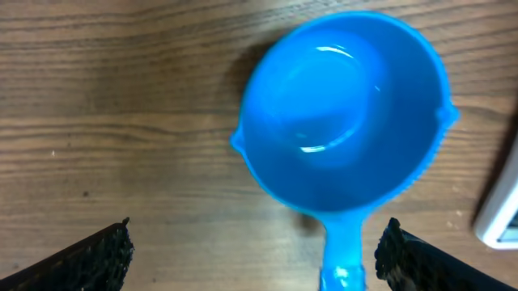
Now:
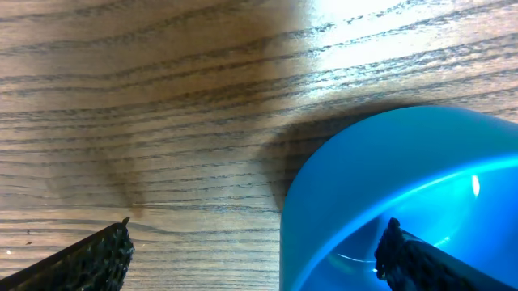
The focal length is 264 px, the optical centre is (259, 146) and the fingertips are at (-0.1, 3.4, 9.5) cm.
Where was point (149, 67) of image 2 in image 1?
[160, 8]
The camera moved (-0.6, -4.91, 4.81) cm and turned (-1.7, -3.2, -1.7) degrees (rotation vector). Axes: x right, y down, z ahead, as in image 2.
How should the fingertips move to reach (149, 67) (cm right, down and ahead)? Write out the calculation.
In image 1: (160, 8)
Lens distortion: small
With the camera's turn undone = (160, 8) rotated by (1.7, 3.2, 1.7) degrees = (179, -2)
Disparity in y = -2 − 67 = -69 px
Pixels from centre = -2 − 146 = -148 px
Depth = (focal length × move down − pixels from centre × move ahead) / disparity = (264 × (-4.91) − (-148) × 4.81) / (-69) = (-1296.24 − (-711.88)) / (-69) = -584.36 / (-69) = 8.5 cm
Right of the camera = (x − centre x) × depth / focal length = (149 − 259) × 8.5 / 264 = -3.5 cm
Down from the camera = (y − centre y) × depth / focal length = (67 − 146) × 8.5 / 264 = -2.5 cm
From the fingertips = (right, down, depth) − fingertips = (-3.5, -2.5, 8.5) − (-0.1, 3.4, 9.5) = (-3.4, -5.9, -1.0) cm
Would the fingertips close on that exact spot? no
